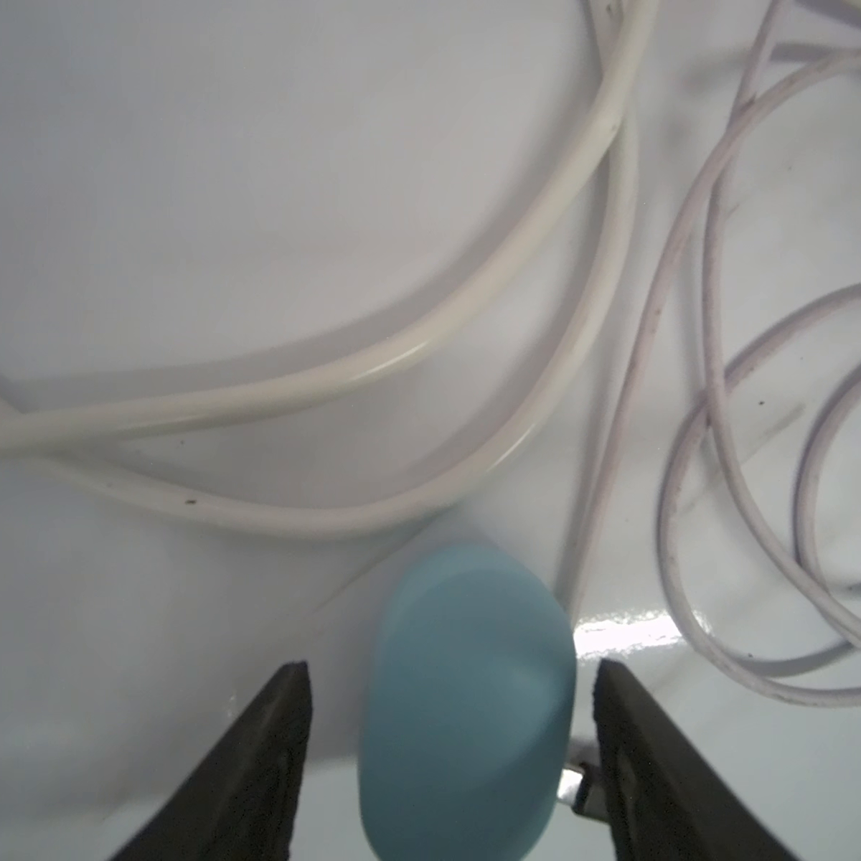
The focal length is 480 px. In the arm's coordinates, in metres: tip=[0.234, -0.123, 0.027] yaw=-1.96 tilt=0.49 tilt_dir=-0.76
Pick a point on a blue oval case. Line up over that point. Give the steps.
Blue oval case: at (466, 708)
Going straight down, the gripper lands at: (455, 692)
Gap right in the image ≈ -0.001 m
Gap up in the image ≈ 0.006 m, after correcting for the viewing angle (in raw pixels, the point is below the landing spot)
Image right, in the arm's axes = (cos(yaw), sin(yaw)) = (cos(-1.96), sin(-1.96)) = (-0.379, -0.925)
Image up, in the arm's axes = (-sin(yaw), cos(yaw)) = (0.925, -0.379)
Move = gap right · image right + gap up · image up = -0.001 · (-0.379, -0.925) + 0.006 · (0.925, -0.379) = (0.006, -0.001) m
Target = tip + move = (0.234, -0.123) + (0.006, -0.001) = (0.240, -0.124) m
Length of the move = √(0.006² + (-0.001)²) = 0.006 m
Lined up before moving (within 0.02 m)? 0.006 < 0.02, so yes
